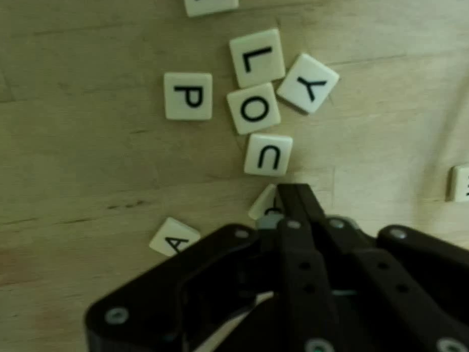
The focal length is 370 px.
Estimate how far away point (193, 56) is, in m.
0.143
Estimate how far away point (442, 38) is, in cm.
14.5
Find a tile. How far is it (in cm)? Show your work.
Position in the image: (256, 48)
Edges: (233, 64), (282, 52)
Span in the image = sqrt((282 - 233)**2 + (64 - 52)**2) = 50 px
Physical span ~ 1.9 cm
Depth = focal length * physical span / span in the image = 370 * 1.9 / 50 = 14.1 cm
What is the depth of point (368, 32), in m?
0.143
